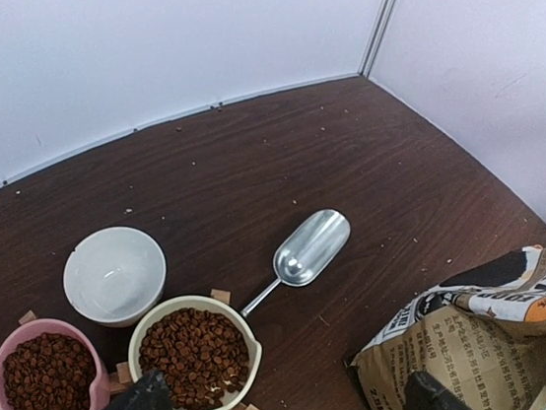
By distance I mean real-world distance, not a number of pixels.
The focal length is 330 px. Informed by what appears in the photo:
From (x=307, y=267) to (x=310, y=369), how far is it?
123 millimetres

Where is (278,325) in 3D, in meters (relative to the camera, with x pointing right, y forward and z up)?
(0.006, 0.377, -0.144)

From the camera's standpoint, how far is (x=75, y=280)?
1.029ft

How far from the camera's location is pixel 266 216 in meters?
0.49

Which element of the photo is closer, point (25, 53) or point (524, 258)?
point (524, 258)

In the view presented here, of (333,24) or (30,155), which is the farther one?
(333,24)

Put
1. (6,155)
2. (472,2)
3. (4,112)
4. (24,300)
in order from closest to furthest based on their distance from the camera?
(24,300) → (4,112) → (6,155) → (472,2)

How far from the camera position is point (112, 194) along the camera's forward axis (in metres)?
0.47

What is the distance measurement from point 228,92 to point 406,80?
519 mm

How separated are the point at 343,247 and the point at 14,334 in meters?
0.44

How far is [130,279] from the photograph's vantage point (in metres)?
0.36

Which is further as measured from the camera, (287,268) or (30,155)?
(30,155)

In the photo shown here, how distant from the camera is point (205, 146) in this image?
0.57m

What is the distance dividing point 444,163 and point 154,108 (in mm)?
627

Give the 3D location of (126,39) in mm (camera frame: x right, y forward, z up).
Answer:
(-246, 476, 278)

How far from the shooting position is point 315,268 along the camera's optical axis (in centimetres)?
39.6

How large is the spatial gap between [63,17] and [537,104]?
37.77 inches

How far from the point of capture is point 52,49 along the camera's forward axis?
40.1 centimetres

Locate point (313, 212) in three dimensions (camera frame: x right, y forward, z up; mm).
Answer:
(63, 509, -11)

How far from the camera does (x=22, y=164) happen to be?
1.569 feet

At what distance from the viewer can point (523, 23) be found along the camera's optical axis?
0.53 metres

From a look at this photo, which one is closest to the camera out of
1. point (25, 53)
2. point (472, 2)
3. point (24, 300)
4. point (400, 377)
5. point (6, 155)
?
point (400, 377)

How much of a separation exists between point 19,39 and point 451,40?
92.0cm
